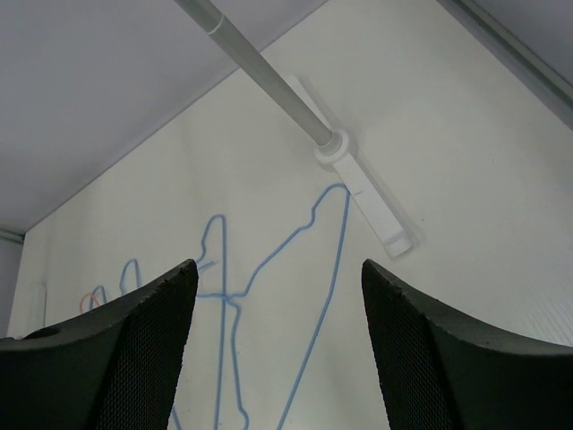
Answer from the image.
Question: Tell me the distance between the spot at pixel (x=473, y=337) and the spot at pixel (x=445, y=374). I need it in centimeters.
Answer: ~1.0 cm.

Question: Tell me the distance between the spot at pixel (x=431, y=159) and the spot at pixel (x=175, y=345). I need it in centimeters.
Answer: ~40.4 cm.

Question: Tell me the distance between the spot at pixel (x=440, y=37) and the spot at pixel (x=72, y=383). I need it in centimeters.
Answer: ~58.6 cm.

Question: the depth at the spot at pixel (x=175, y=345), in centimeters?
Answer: ~11.7 cm.

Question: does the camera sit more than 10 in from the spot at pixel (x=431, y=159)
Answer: Yep.

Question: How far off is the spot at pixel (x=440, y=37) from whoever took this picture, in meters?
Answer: ~0.500 m.

